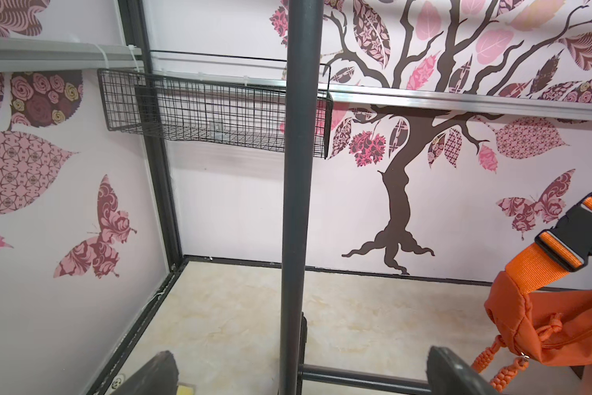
Input: Say whether the dark orange bag at pixel (582,327) is less than 700 mm from the pincer tips.
Output: yes
